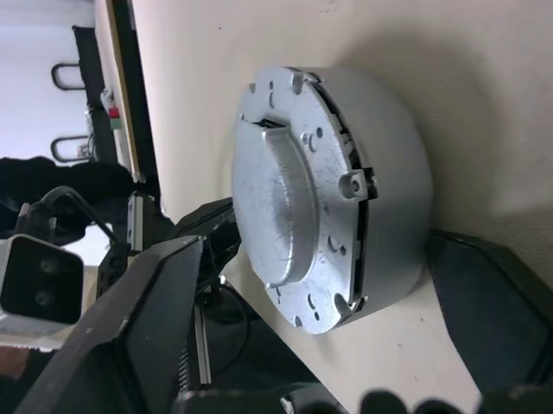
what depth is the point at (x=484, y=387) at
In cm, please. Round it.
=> 8 cm
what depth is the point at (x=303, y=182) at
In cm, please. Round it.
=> 10 cm
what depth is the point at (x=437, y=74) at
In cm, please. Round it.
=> 9 cm
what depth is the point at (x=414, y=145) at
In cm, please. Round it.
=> 9 cm
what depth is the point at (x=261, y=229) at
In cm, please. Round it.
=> 12 cm
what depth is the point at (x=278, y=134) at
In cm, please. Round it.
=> 10 cm
